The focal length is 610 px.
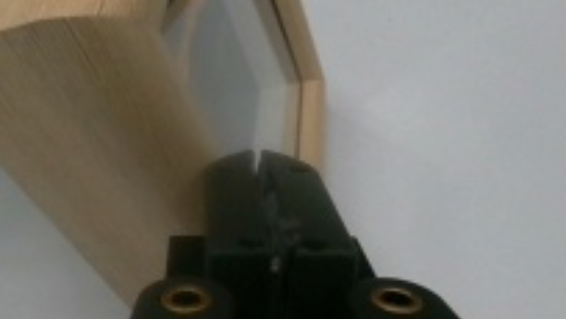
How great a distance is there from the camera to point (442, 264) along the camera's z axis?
7.81 inches

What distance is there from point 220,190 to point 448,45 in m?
0.210

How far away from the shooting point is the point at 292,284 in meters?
0.075

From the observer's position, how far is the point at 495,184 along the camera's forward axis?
0.224 m

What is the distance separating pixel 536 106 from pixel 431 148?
0.053 m

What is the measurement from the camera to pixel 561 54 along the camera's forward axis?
0.915 feet

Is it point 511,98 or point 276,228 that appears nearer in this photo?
point 276,228

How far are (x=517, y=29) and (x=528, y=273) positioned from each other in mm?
132

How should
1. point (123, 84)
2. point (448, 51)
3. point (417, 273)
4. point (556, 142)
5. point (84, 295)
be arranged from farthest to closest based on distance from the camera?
point (448, 51)
point (556, 142)
point (417, 273)
point (84, 295)
point (123, 84)

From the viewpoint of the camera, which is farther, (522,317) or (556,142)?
(556,142)

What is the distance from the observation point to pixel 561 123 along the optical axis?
24.9 cm

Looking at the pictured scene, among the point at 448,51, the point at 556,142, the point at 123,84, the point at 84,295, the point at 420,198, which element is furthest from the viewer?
the point at 448,51

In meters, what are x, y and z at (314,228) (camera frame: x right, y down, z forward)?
(0.004, 0.009, 0.080)

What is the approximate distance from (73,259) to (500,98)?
0.177m

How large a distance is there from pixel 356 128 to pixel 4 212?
0.429 ft

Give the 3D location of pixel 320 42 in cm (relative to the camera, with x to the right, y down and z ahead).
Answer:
(1.5, -5.0, 26.7)

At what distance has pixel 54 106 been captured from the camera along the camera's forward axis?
75mm

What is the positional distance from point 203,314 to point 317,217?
0.024 meters

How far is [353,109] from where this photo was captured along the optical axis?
0.241 meters

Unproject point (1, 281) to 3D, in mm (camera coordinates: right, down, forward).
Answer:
(-86, 37, 173)

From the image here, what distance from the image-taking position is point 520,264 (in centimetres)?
20.2

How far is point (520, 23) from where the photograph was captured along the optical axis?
11.50 inches

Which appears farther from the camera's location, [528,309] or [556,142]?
[556,142]
